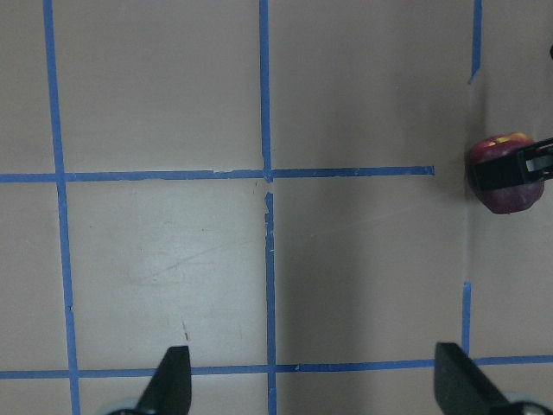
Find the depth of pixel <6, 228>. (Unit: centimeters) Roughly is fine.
It's roughly 46 centimeters from the lens.
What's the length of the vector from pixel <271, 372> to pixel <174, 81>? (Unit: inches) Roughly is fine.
14 inches or so.
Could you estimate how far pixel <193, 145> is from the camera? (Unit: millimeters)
It's about 460 millimeters away.
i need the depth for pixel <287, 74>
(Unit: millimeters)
It's about 454 millimeters away.
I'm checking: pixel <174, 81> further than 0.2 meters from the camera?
yes
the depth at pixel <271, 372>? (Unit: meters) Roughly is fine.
0.49 meters, roughly.
